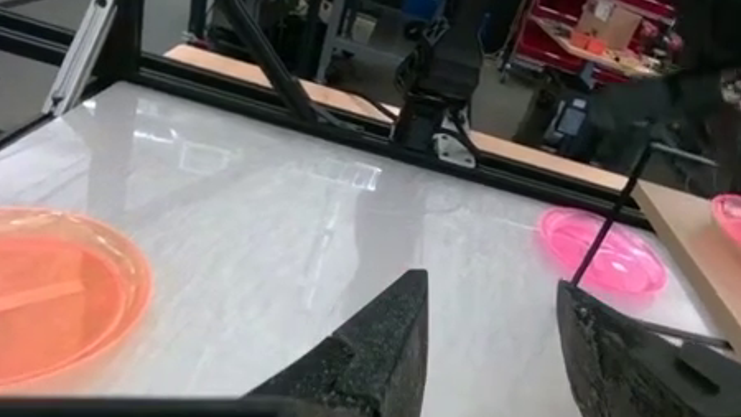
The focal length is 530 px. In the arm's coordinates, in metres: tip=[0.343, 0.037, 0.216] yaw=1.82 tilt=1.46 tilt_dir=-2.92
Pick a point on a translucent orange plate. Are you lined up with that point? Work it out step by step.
Translucent orange plate: at (2, 294)
Where the gripper would land if it went straight down: below the picture
Offset right in the picture ≈ -0.225 m
Offset up in the picture ≈ 0.169 m
Picture right, in the arm's axes = (cos(yaw), sin(yaw)) = (cos(1.82), sin(1.82)) = (-0.247, 0.969)
Picture up, in the arm's axes = (-sin(yaw), cos(yaw)) = (-0.969, -0.247)
Move = offset right × picture right + offset up × picture up = -0.225 × (-0.247, 0.969) + 0.169 × (-0.969, -0.247) = (-0.108, -0.260) m
Target = tip + move = (0.343, 0.037) + (-0.108, -0.260) = (0.235, -0.223) m
Length of the move = √((-0.108)² + (-0.260)²) = 0.282 m
Lined up (within 0.02 m)? 0.282 ≥ 0.02, so no
